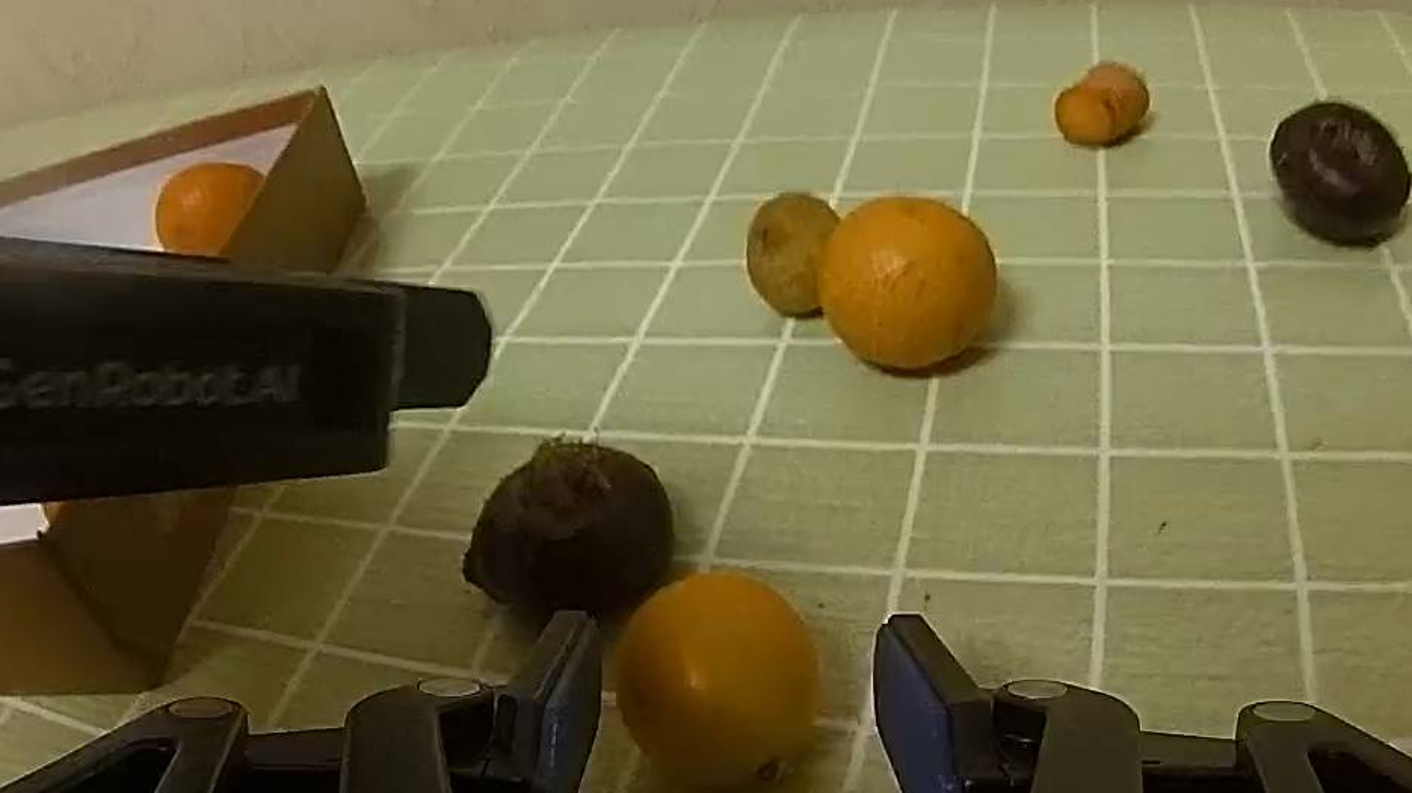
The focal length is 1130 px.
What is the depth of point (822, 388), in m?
0.255
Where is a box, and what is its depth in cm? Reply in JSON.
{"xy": [77, 595], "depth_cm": 19.2}
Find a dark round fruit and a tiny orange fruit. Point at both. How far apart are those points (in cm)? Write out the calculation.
Dark round fruit: pixel (1337, 159), depth ~ 25.3 cm
Tiny orange fruit: pixel (908, 269), depth ~ 23.6 cm
Offset in the image plane ~ 11.9 cm
Depth offset = 25.3 - 23.6 = 1.7 cm
Straight-line distance = sqrt(offset in the image plane**2 + depth offset**2) = sqrt(11.9**2 + 1.7**2) = 12.0 cm
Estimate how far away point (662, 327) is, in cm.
28.6
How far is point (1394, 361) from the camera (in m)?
0.225
